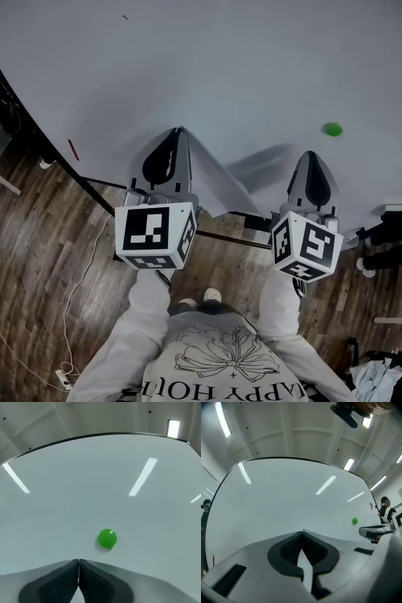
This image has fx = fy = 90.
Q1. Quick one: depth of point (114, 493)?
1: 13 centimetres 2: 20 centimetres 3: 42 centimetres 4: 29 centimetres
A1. 2

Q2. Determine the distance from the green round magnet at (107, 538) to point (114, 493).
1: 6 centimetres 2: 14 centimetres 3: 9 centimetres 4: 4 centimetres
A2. 3

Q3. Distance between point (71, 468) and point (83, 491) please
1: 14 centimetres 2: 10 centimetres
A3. 2

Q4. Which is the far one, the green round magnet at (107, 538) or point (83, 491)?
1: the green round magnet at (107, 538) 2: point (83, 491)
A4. 2

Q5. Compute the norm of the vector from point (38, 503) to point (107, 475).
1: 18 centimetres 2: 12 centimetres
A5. 1

